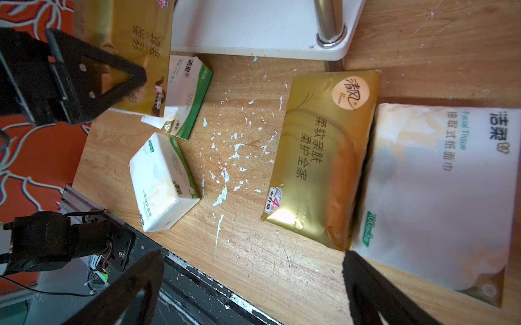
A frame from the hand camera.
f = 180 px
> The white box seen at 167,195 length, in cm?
About 15.2cm.
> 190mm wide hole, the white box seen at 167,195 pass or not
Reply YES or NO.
YES.
